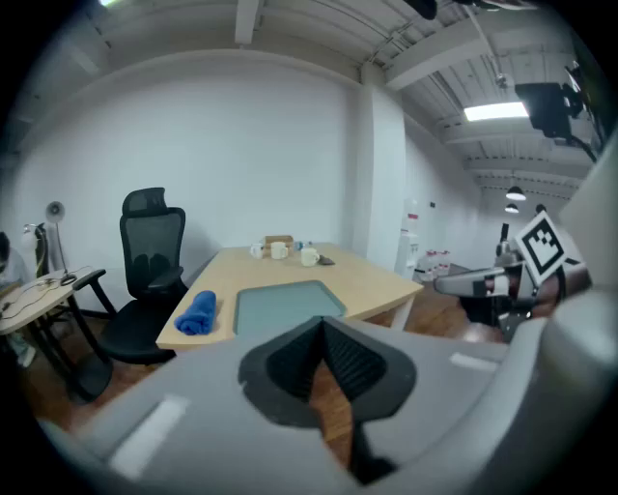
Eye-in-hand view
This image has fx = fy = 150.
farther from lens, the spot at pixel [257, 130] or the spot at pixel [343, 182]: The spot at pixel [343, 182]
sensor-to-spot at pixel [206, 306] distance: 330 mm
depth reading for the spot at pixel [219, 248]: 1099 mm
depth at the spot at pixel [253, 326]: 350 mm
